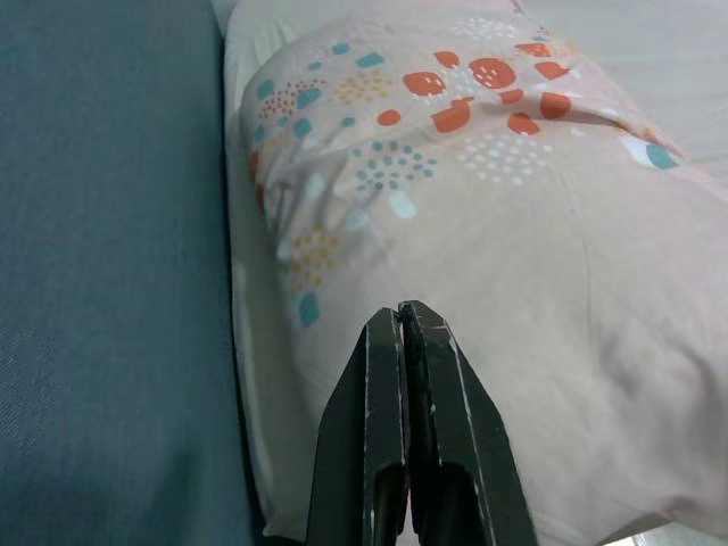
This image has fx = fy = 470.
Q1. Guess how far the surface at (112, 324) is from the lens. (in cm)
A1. roughly 21.4 cm

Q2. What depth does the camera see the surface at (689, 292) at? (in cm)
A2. roughly 26.4 cm

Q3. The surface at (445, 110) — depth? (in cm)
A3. roughly 34.6 cm

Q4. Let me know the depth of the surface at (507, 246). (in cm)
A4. roughly 28.9 cm

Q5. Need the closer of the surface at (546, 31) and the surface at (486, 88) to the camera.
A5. the surface at (486, 88)

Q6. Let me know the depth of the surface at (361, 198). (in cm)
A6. roughly 33.7 cm

